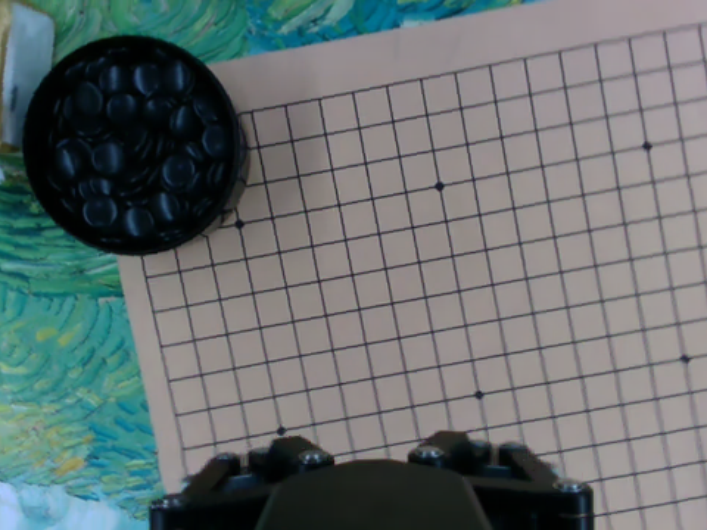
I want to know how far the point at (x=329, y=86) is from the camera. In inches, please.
17.4 in
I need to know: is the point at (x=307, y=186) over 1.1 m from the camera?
No
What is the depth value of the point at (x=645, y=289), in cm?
43.1 cm
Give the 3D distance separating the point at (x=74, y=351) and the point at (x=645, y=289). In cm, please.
38.4 cm
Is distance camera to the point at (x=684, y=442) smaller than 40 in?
Yes
